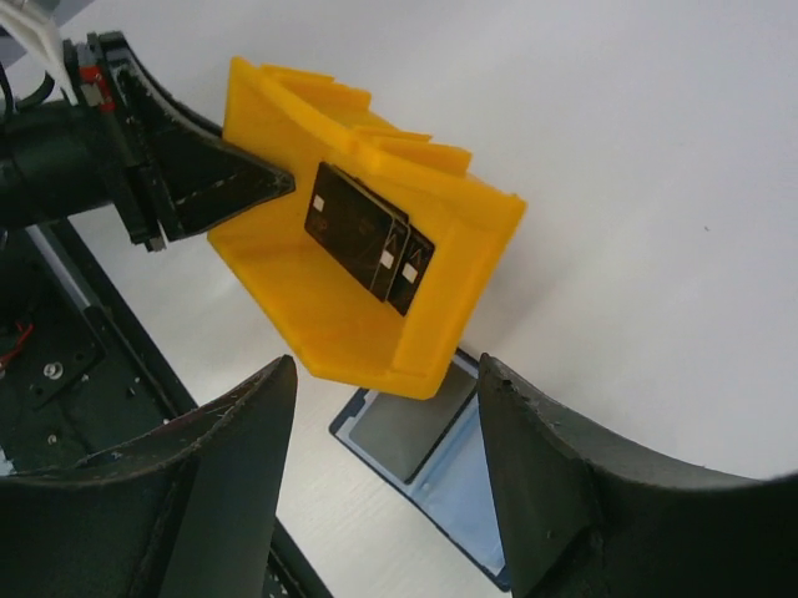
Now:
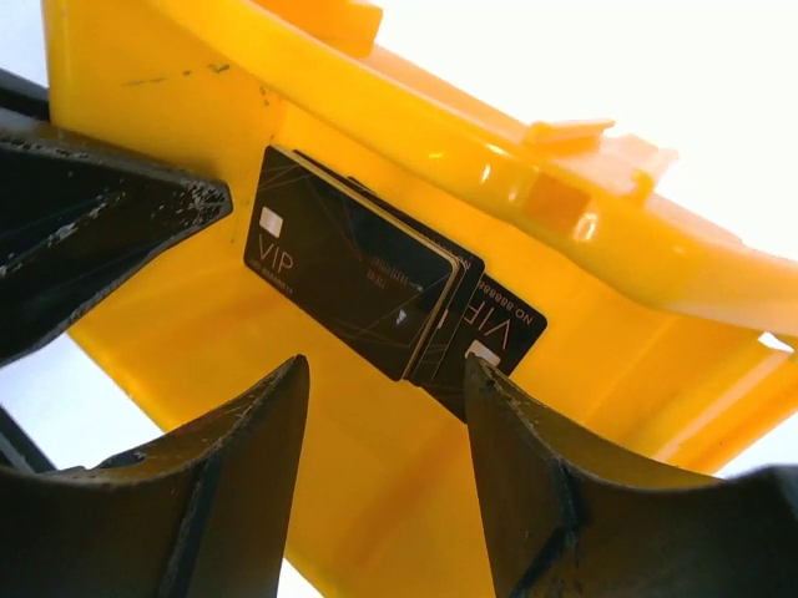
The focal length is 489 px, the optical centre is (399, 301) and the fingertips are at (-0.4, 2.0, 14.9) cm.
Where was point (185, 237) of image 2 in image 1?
[271, 198]
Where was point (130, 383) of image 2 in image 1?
[236, 265]
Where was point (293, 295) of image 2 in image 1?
[325, 245]
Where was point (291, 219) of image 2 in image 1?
[327, 200]
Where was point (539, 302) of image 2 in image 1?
[432, 236]
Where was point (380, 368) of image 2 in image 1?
[361, 282]
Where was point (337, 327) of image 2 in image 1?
[343, 261]
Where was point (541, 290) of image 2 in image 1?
[433, 230]
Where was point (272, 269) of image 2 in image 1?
[317, 231]
